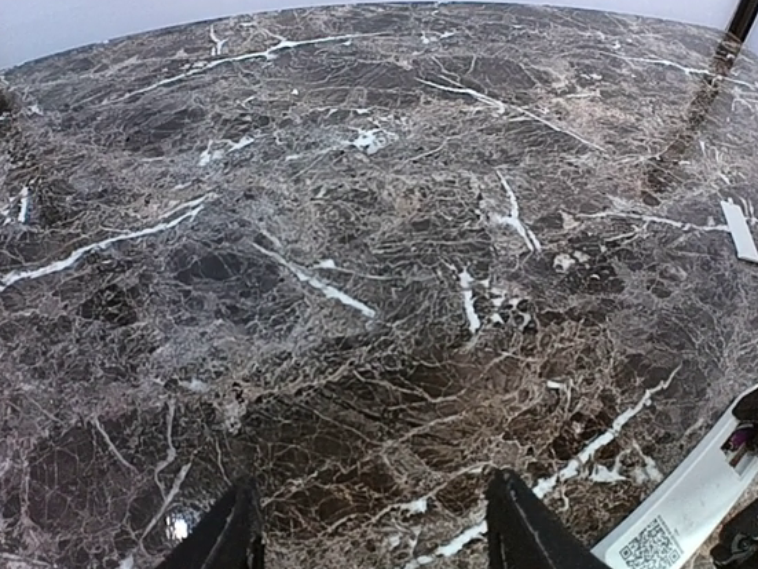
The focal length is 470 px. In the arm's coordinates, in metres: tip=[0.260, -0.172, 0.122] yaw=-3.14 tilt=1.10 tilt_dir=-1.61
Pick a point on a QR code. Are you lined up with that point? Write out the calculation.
QR code: pixel (654, 553)
Where the gripper would land if lowered vertically: (356, 532)
Gap right in the picture ≈ 0.131 m
Gap up in the picture ≈ -0.028 m
Picture right, in the arm's axes = (cos(yaw), sin(yaw)) = (cos(-3.14), sin(-3.14)) = (-1.000, -0.002)
Picture up, in the arm's axes = (-sin(yaw), cos(yaw)) = (0.002, -1.000)
Move = gap right × picture right + gap up × picture up = 0.131 × (-1.000, -0.002) + (-0.028) × (0.002, -1.000) = (-0.131, 0.028) m
Target = tip + move = (0.260, -0.172) + (-0.131, 0.028) = (0.129, -0.144) m
Distance to move = √((-0.131)² + 0.028²) = 0.134 m
Lined up (within 0.02 m)? 0.134 ≥ 0.02, so no
